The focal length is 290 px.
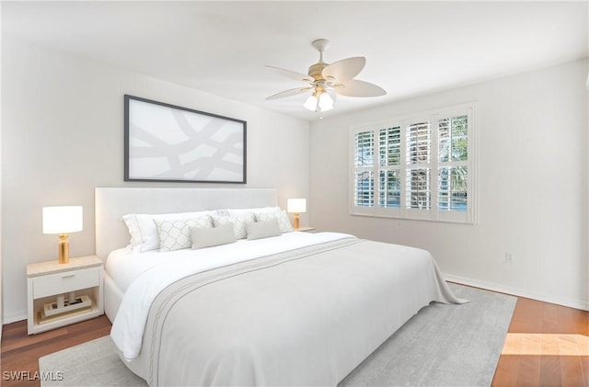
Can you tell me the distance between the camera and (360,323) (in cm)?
185

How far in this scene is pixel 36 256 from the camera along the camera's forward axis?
8.91ft

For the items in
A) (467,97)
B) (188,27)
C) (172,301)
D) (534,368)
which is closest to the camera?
(172,301)

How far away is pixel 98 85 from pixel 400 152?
388cm

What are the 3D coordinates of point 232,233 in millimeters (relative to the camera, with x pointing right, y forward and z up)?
(-673, 3107, -429)

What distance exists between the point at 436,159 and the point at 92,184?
164 inches

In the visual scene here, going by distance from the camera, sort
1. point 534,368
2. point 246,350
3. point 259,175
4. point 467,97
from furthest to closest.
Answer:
point 259,175, point 467,97, point 534,368, point 246,350

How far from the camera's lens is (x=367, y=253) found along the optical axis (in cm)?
265

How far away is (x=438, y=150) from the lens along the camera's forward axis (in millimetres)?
3877

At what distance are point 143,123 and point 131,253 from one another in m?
1.51

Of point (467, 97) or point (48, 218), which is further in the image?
point (467, 97)

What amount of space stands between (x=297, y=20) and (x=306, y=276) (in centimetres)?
195

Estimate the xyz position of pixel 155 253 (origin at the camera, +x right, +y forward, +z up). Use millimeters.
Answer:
(-1297, 2686, -560)

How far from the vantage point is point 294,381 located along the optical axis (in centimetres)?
138

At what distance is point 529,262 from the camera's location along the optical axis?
3.26 metres

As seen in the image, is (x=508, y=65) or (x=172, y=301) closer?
(x=172, y=301)

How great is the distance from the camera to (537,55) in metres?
2.86

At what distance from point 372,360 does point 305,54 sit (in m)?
2.68

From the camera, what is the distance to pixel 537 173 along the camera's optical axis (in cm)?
319

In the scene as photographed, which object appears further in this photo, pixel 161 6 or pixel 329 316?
pixel 161 6

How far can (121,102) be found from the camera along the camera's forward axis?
3.18m

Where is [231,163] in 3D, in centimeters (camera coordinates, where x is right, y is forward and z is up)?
(-92, 419, 44)

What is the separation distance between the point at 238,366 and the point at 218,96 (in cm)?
361
